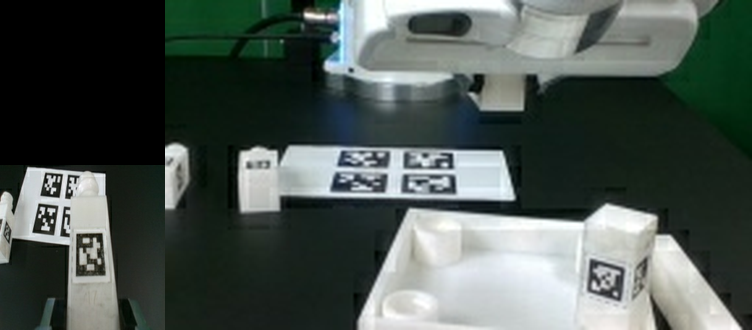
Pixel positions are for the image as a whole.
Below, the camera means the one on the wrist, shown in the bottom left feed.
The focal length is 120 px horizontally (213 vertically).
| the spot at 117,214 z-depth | 26.6 cm. |
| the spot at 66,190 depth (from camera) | 29.1 cm. |
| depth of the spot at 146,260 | 23.2 cm. |
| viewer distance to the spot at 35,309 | 20.7 cm. |
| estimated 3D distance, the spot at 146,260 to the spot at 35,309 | 21.8 cm. |
